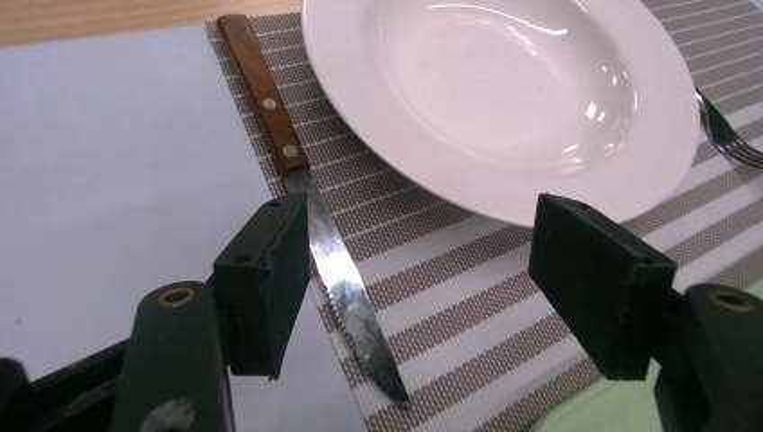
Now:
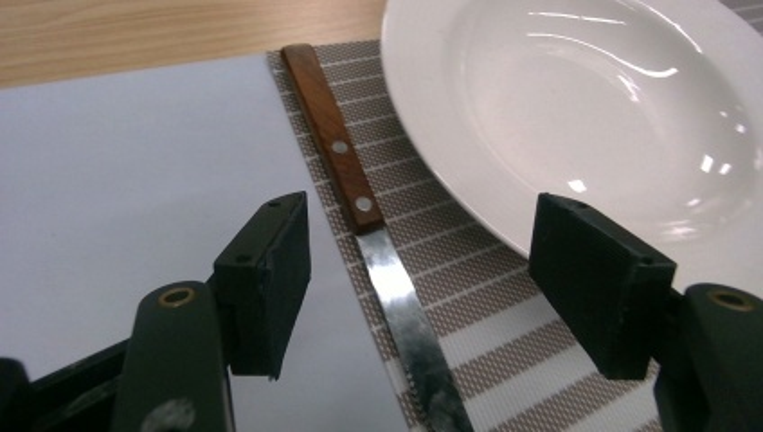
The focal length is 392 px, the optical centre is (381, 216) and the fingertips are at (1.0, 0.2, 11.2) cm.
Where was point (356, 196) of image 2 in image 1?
[283, 144]
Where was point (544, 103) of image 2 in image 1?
[454, 64]
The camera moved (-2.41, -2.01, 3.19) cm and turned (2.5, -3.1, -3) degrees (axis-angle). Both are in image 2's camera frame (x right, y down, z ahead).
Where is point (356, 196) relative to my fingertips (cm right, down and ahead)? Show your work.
Same point in image 1: (283, 144)
Lens distortion: small
Without the rotation = (283, 144) rotated by (-2.5, 3.1, 3) degrees = (309, 158)
Disparity in x = 309 - 356 = -47 px
Pixels from centre = 309 - 381 = -72 px
Depth = (focal length * move right - pixels from centre * move ahead) / disparity = (392 * (-2.41) - (-72) * 3.19) / (-47) = (-944.72 - (-229.68)) / (-47) = -715.04 / (-47) = 15.2 cm
Right of the camera = (x - centre x) * depth / focal length = (356 - 381) * 15.2 / 392 = -1.0 cm
Down from the camera = (y - centre y) * depth / focal length = (196 - 216) * 15.2 / 392 = -0.8 cm
From the fingertips = (right, down, depth) - fingertips = (-1.0, -0.8, 15.2) - (1.0, 0.2, 11.2) = (-2.0, -1.0, 4.0) cm
Between the fingers? no
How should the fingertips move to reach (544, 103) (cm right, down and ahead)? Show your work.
Same point in image 1: (454, 64)
Lens distortion: small
Without the rotation = (454, 64) rotated by (-2.5, 3.1, 3) degrees = (482, 86)
Disparity in x = 482 - 544 = -62 px
Pixels from centre = 482 - 381 = 101 px
Depth = (focal length * move right - pixels from centre * move ahead) / disparity = (392 * (-2.41) - 101 * 3.19) / (-62) = (-944.72 - 322.19) / (-62) = -1266.91 / (-62) = 20.4 cm
Right of the camera = (x - centre x) * depth / focal length = (544 - 381) * 20.4 / 392 = 8.5 cm
Down from the camera = (y - centre y) * depth / focal length = (103 - 216) * 20.4 / 392 = -5.9 cm
From the fingertips = (right, down, depth) - fingertips = (8.5, -5.9, 20.4) - (1.0, 0.2, 11.2) = (7.5, -6.1, 9.2) cm
Between the fingers? no
